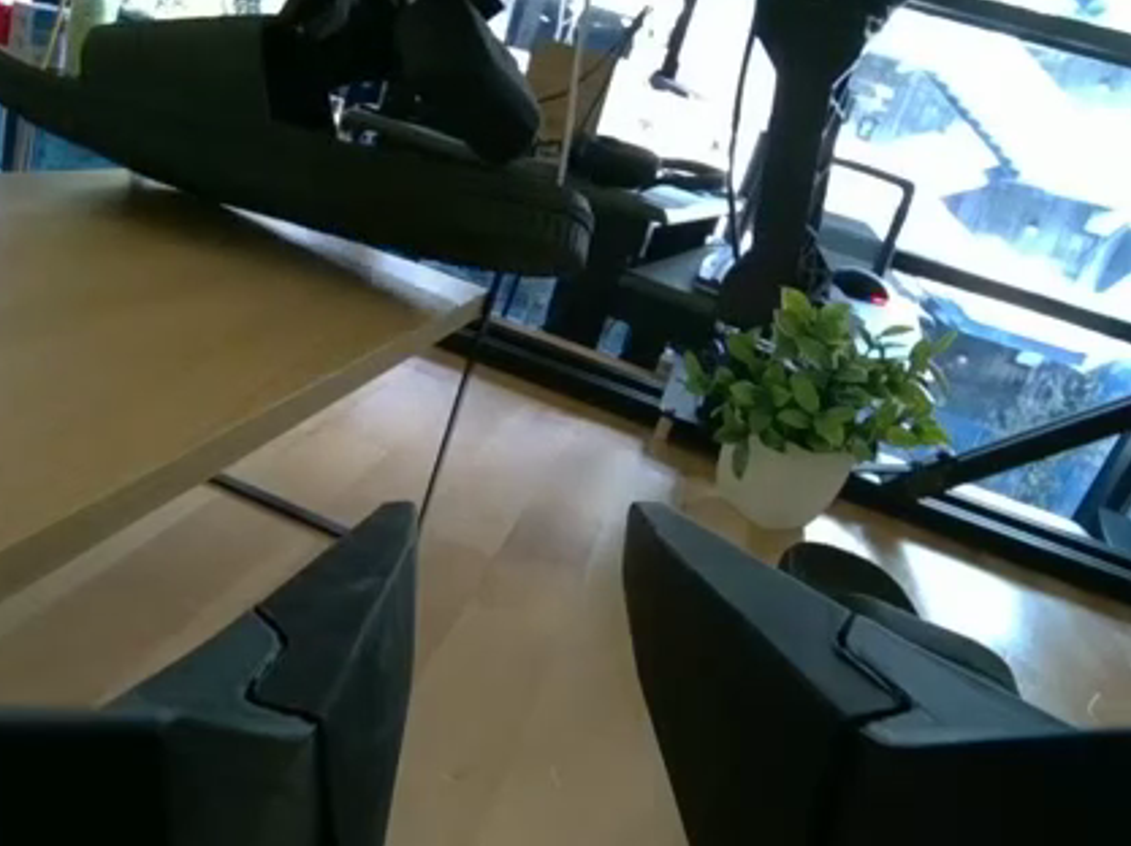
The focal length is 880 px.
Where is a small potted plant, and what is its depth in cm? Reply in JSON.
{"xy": [820, 389], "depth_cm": 57.7}
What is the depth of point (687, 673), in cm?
8.4
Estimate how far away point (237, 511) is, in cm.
46.4
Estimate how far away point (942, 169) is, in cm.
280.2
